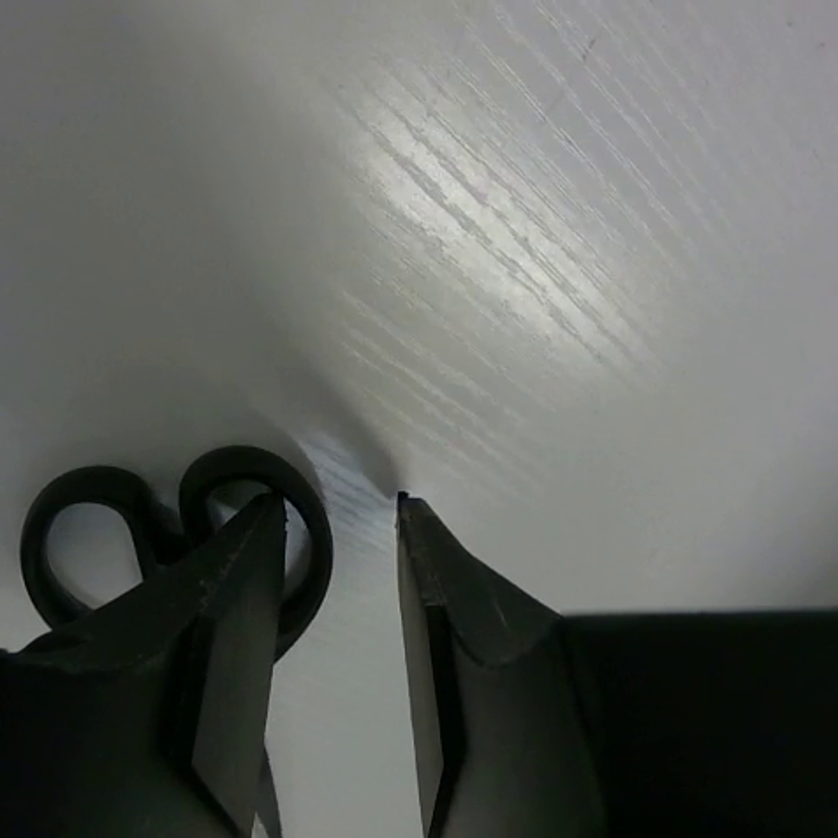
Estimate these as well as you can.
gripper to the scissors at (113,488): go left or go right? Left
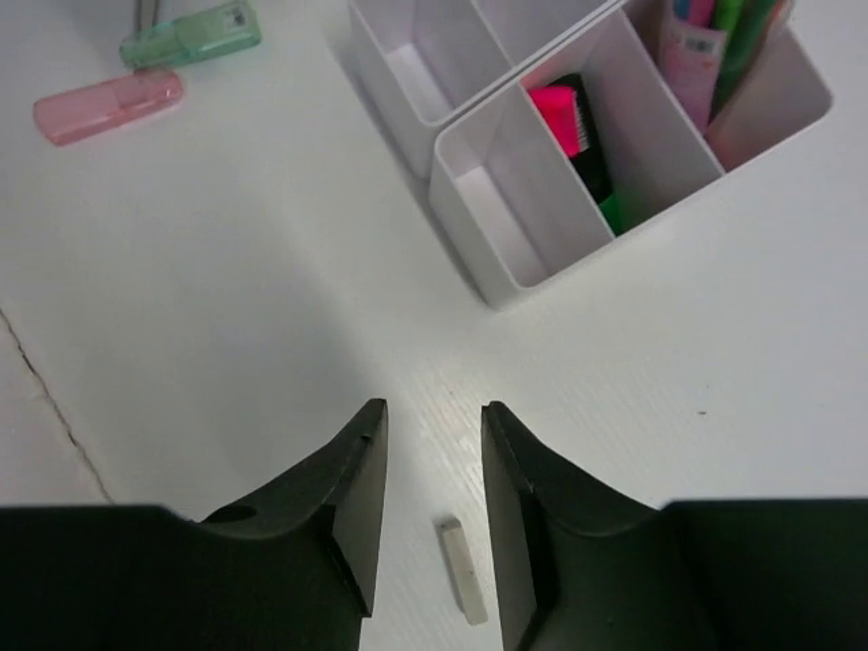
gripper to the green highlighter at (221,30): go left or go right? Left
